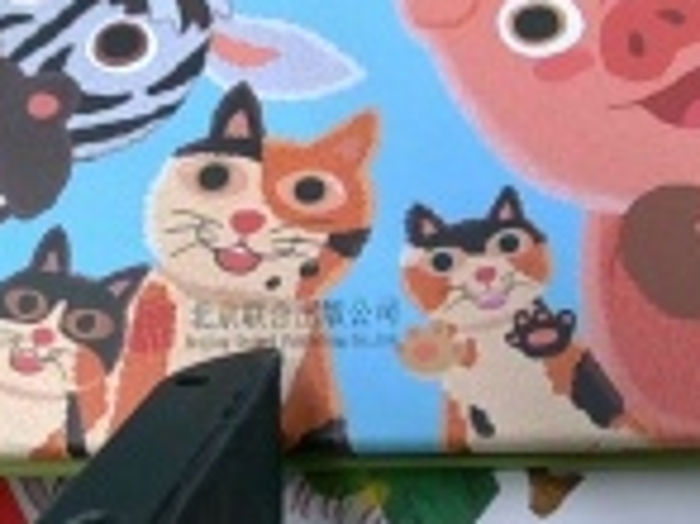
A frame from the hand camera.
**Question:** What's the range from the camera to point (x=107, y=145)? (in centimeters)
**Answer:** 10.6 cm

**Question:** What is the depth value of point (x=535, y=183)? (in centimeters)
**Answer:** 9.9 cm

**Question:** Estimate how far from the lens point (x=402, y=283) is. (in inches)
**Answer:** 3.8 in

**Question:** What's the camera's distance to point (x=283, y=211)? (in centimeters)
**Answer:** 10.0 cm

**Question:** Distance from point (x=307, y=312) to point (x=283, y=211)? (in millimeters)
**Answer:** 11 mm

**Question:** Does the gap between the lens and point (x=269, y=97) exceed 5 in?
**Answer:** no

